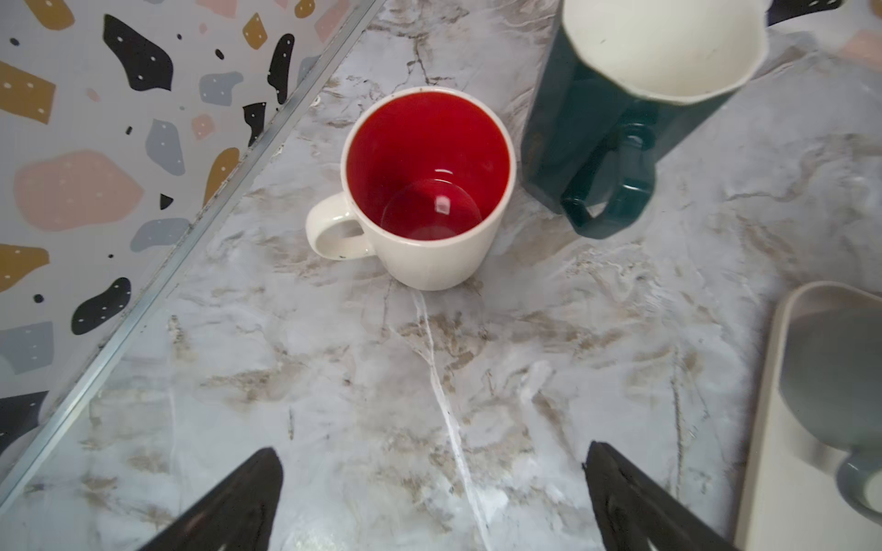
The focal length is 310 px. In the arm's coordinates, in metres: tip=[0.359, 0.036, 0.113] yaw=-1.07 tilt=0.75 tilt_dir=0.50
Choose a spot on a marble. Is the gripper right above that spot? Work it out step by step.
Marble: at (362, 381)
Spot straight below the gripper: (436, 420)
Error right in the image ≈ -0.048 m
Error up in the image ≈ 0.023 m
Image right, in the arm's axes = (cos(yaw), sin(yaw)) = (cos(-1.07), sin(-1.07)) = (0.480, -0.877)
Image up, in the arm's axes = (-sin(yaw), cos(yaw)) = (0.877, 0.480)
Move = error right * image right + error up * image up = -0.048 * (0.480, -0.877) + 0.023 * (0.877, 0.480) = (-0.003, 0.053) m
Target = tip + move = (0.359, 0.036) + (-0.003, 0.053) = (0.356, 0.089) m
Distance to move = sqrt((-0.003)^2 + 0.053^2) = 0.053 m
Lined up (within 0.02 m)? 0.053 >= 0.02, so no
